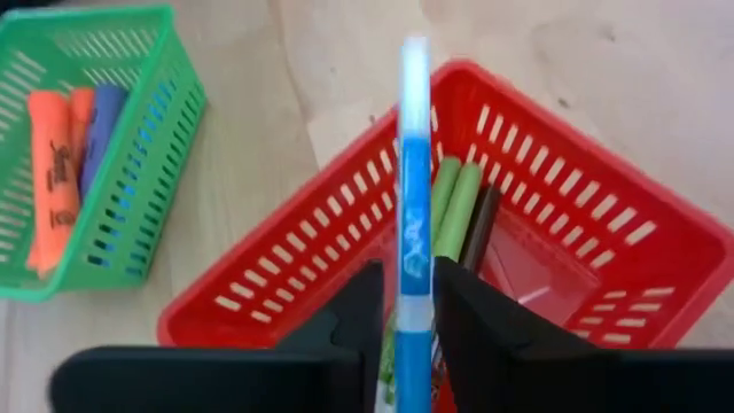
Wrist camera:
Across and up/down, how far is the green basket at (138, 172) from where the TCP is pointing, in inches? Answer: left: 4.7, up: 0.4
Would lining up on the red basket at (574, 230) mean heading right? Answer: Yep
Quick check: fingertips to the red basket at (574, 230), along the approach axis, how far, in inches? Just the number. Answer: 1.4
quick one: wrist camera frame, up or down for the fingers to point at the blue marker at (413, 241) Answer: up
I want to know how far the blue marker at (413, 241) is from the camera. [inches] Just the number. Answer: 3.8
